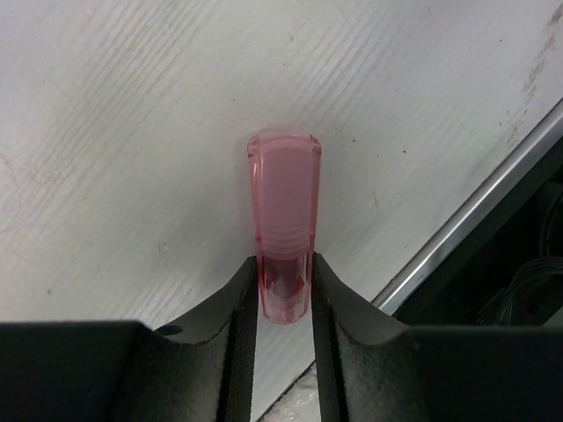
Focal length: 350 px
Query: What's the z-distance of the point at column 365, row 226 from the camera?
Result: The camera is 0.153 meters from the point at column 365, row 226.
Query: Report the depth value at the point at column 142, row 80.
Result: The point at column 142, row 80 sits about 0.116 meters away.
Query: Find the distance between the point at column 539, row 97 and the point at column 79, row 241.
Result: 0.200 meters
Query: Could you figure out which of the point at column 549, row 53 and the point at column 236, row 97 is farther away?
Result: The point at column 549, row 53 is further away.
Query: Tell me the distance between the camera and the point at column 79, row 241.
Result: That's 0.129 meters.
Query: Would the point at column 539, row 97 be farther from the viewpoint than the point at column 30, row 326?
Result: Yes
